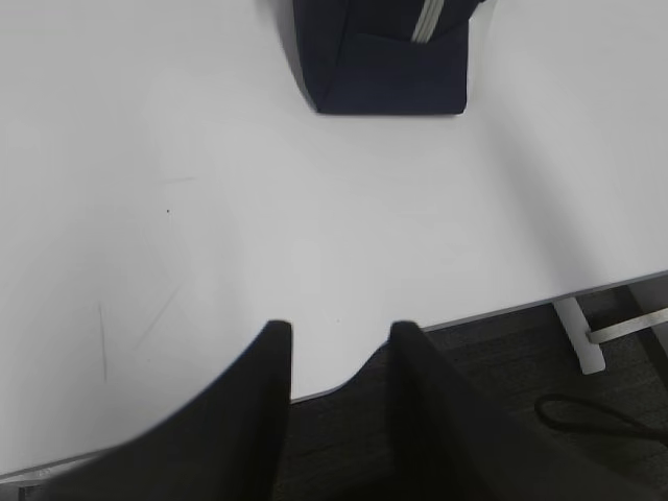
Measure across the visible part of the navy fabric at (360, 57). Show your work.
Real size ≈ 14.1 cm
Edge pixels: (300, 57), (467, 57)
Apparent size = 467 - 300 = 167 px
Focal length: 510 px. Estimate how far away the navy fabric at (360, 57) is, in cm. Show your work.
Depth = focal length · real size / apparent size = 510 · 14.1 / 167 = 43.1 cm
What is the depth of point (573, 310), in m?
1.19
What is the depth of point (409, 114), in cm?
45.4
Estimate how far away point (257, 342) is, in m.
0.10
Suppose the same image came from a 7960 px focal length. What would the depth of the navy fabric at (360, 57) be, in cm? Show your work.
Depth = focal length · real size / apparent size = 7960 · 14.1 / 167 = 672.1 cm
